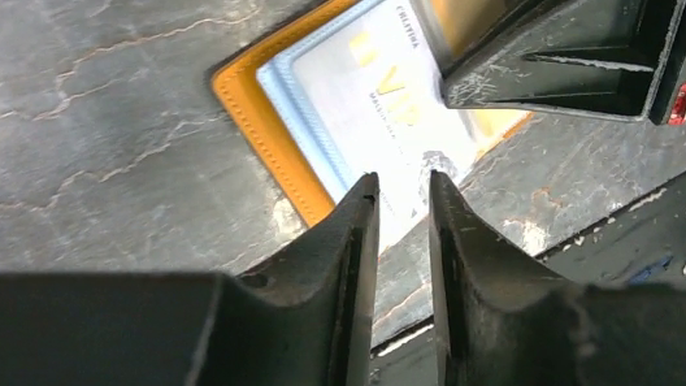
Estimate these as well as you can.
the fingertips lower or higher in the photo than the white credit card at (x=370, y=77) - Lower
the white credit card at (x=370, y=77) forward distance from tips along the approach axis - 5.9cm
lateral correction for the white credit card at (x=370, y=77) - Left by 1.2cm
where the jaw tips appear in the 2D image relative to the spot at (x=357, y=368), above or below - Above
